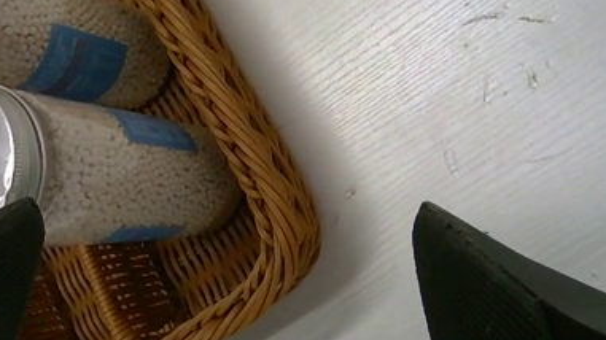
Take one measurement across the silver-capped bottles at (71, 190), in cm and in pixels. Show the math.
Real size ≈ 5.4 cm
Endpoints: (68, 245), (78, 102)
Size in pixels = √((78 − 68)² + (245 − 102)²) = 143 px
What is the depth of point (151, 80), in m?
0.346
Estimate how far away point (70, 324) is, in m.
0.384
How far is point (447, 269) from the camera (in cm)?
12.6
